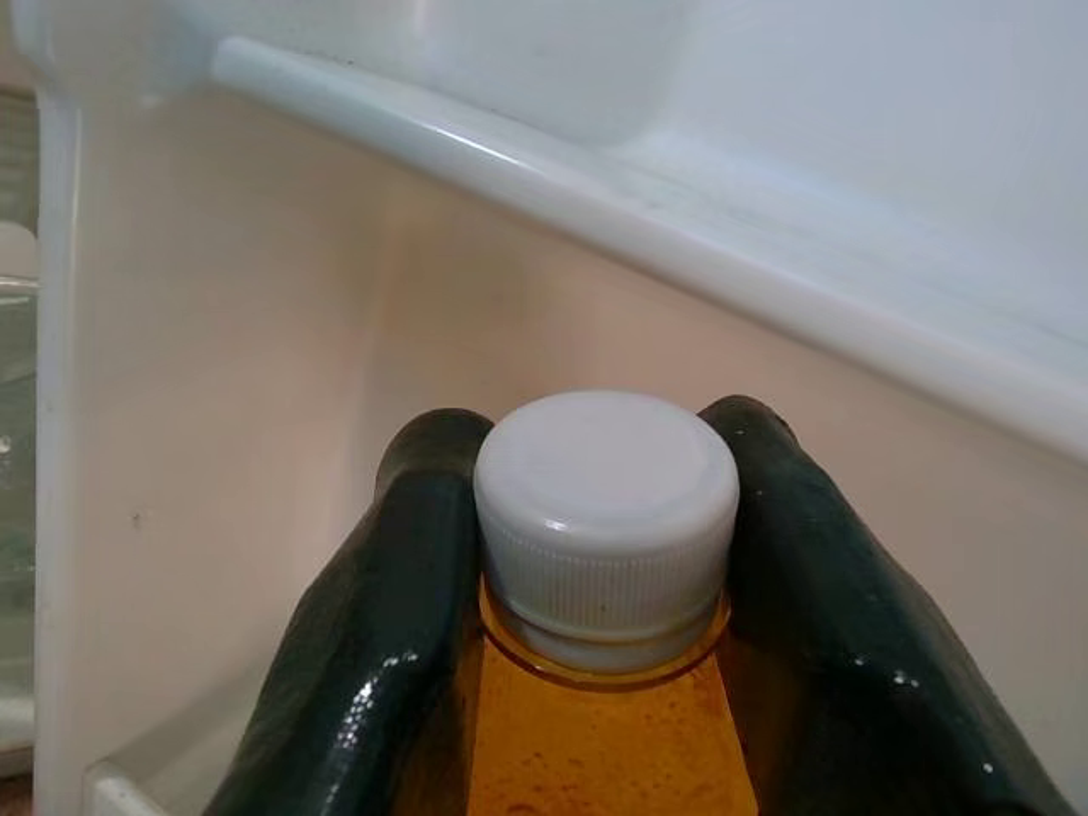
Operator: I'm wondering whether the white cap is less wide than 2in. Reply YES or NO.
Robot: YES
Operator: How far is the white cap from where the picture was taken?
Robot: Around 2.6in
